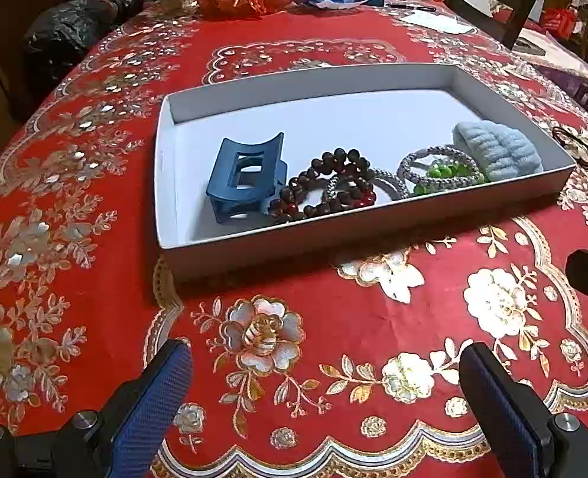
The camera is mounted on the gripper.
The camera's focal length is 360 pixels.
Looking through the camera, the surface at (346, 264) is about 23 centimeters away.
Going straight from the surface at (457, 75) to the surface at (328, 414) covers 40 centimeters.
The range from the camera to the surface at (328, 414) is 16 centimeters.
Judging by eye, the surface at (224, 255) is 21 centimeters from the camera.
